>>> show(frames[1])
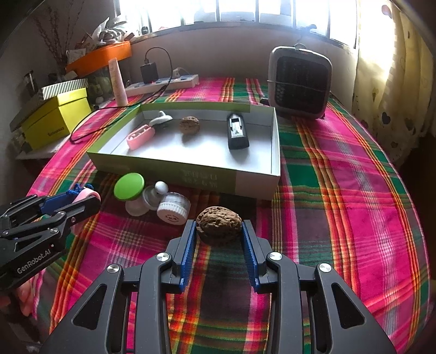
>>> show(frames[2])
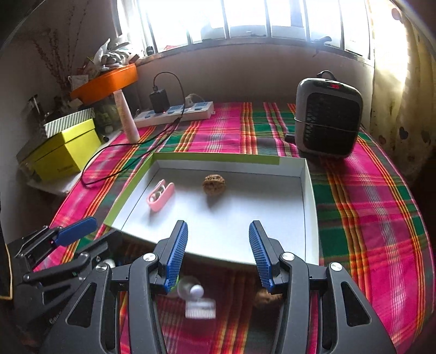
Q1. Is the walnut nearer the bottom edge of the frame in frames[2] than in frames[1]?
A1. Yes

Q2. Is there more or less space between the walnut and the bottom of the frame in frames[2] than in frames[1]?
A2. Less

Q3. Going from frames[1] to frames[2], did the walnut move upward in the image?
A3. No

